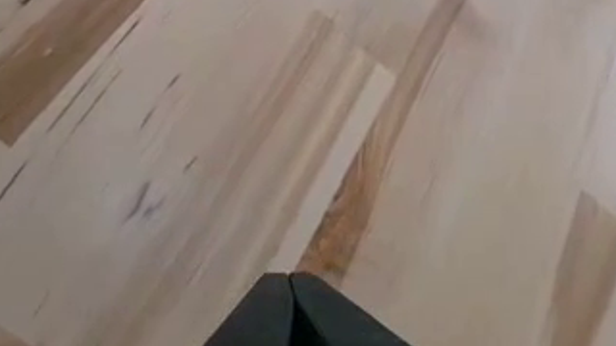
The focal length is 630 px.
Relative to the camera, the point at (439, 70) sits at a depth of 255 mm.
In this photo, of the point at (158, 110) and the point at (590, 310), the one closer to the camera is the point at (158, 110).
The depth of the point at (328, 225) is 204 mm.
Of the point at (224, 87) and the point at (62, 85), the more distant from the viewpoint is the point at (224, 87).
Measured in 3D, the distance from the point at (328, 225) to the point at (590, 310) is 118 mm.
